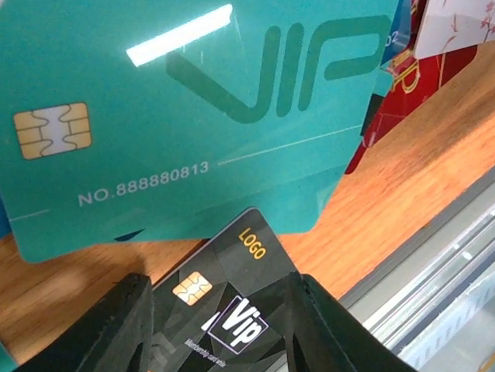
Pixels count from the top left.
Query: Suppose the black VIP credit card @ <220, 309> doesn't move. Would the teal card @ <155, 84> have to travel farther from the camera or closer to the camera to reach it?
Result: farther
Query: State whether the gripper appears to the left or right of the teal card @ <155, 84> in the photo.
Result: right
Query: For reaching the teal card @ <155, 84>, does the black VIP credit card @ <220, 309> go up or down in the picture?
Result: up
